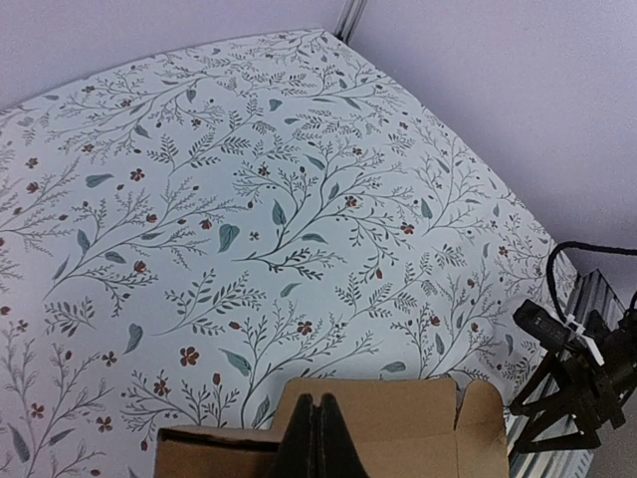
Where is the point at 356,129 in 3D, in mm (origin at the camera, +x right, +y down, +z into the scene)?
(60, -150, 471)

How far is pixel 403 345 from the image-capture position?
0.314 meters

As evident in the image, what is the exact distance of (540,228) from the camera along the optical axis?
0.495 metres

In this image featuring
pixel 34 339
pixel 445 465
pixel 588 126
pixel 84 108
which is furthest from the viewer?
pixel 588 126

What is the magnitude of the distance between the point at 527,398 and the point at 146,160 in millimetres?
524

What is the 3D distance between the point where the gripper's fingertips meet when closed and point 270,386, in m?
0.187

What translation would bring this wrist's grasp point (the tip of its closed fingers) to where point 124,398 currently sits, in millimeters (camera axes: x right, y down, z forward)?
(-151, 78, 126)

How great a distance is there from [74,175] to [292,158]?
258 mm

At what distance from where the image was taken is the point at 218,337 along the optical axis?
10.63 inches

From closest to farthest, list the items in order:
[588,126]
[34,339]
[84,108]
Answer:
[34,339], [84,108], [588,126]

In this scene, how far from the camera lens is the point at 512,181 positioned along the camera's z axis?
57.3 cm

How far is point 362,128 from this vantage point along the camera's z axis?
0.477 m

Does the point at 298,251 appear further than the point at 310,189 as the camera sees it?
No

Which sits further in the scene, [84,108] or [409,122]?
[409,122]

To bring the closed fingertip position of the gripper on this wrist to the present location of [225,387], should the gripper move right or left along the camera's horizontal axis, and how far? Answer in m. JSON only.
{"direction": "left", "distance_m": 0.073}

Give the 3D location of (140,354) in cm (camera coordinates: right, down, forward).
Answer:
(-14.3, 9.8, 24.2)

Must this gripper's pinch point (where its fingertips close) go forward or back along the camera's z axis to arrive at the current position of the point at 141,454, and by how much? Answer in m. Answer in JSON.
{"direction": "forward", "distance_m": 0.106}

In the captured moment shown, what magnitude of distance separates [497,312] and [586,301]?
0.252m

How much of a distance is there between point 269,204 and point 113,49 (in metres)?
0.350

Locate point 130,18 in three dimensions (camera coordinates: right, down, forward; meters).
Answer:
(-0.266, -0.310, 0.371)

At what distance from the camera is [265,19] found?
54.0 centimetres

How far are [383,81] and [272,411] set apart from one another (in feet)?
1.870

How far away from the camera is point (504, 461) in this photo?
0.819 ft

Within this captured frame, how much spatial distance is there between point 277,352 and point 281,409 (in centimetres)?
5.3

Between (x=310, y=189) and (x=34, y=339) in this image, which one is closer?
(x=34, y=339)

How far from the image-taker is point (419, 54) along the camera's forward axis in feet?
1.955

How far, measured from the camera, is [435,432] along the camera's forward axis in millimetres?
268
